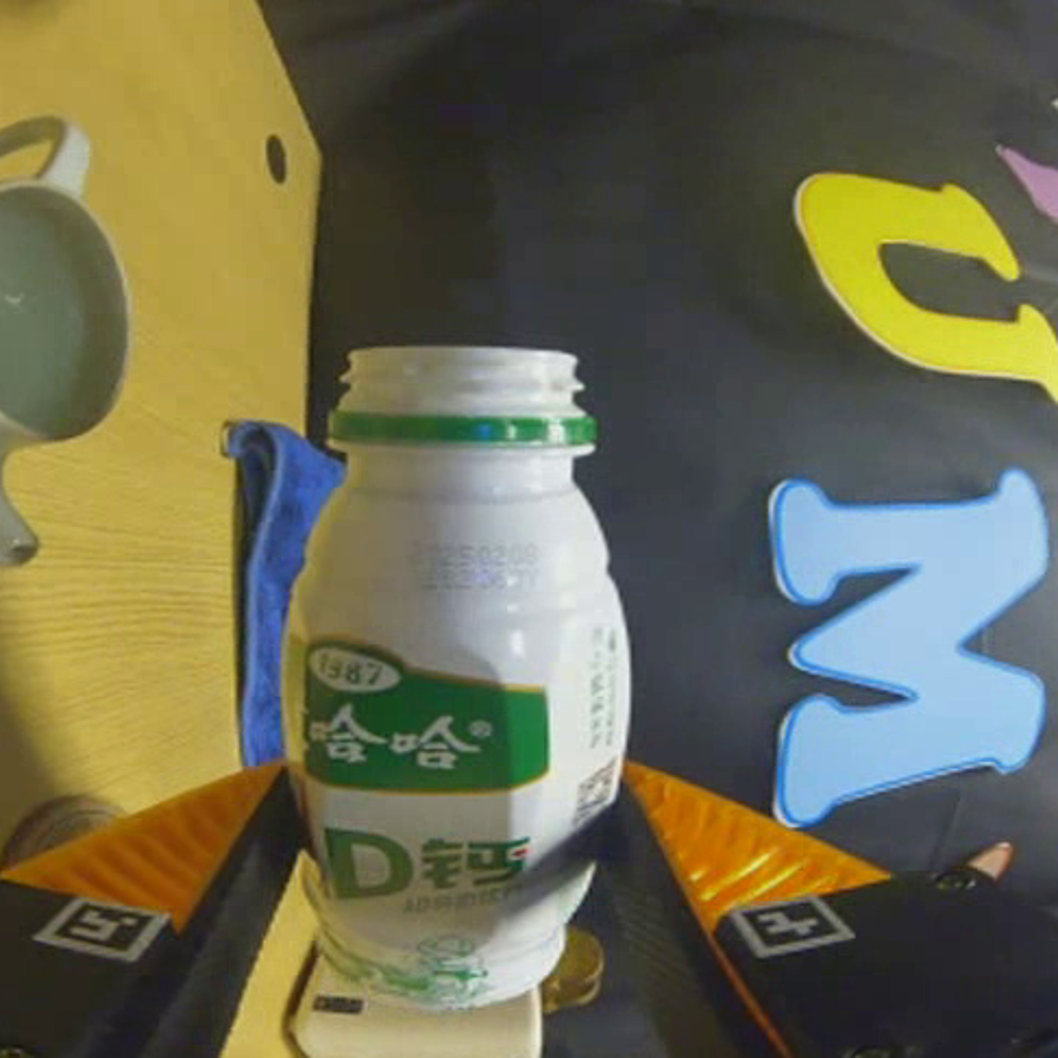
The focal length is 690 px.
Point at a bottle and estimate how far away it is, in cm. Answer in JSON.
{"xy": [451, 632], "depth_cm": 9.6}
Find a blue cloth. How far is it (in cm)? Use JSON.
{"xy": [288, 475], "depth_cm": 39.0}
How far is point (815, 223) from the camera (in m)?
0.47
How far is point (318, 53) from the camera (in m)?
0.51
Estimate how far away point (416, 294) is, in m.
0.57
